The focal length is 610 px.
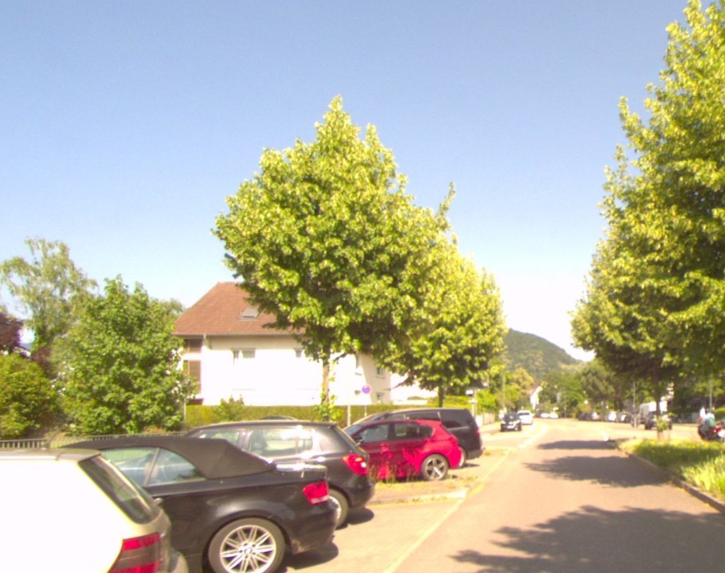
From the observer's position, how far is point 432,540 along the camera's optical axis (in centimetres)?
767

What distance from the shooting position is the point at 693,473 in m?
9.47

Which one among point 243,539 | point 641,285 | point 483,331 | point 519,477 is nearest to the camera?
point 243,539

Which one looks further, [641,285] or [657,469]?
[657,469]

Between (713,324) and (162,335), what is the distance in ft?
71.3

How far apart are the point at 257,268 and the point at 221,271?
1342 mm

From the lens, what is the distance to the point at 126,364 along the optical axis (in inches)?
1023

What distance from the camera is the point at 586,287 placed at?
20.5 metres

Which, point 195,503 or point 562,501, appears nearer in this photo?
point 195,503

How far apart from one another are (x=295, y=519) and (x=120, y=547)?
263 cm

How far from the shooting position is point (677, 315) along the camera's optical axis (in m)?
9.72

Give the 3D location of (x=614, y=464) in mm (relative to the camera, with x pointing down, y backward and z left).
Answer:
(4745, -15310, -6829)

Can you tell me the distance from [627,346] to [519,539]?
1360cm

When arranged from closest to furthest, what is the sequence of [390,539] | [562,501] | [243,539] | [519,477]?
1. [243,539]
2. [390,539]
3. [562,501]
4. [519,477]

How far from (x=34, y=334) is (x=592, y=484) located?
192 feet

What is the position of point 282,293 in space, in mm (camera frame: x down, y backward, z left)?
(165, -10787, 1126)

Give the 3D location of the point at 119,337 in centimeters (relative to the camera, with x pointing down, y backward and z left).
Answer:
(211, -2611, 833)

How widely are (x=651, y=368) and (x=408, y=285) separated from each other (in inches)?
501

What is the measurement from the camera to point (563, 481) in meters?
12.9

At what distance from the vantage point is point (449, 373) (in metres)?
22.0

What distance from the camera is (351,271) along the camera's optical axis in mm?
10698

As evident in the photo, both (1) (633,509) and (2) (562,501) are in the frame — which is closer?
(1) (633,509)

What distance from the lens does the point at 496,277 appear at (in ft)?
73.4
